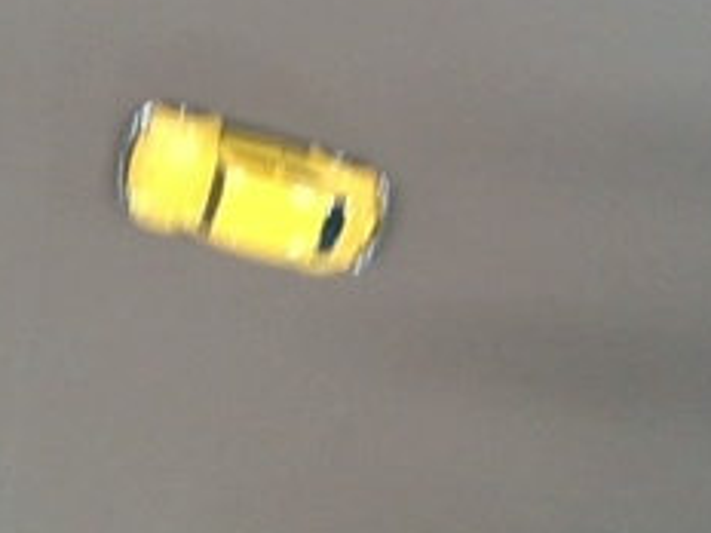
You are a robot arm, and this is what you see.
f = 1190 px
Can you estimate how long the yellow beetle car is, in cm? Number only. 11.2
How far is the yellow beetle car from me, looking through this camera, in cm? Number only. 47.3
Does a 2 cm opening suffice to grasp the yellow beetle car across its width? no
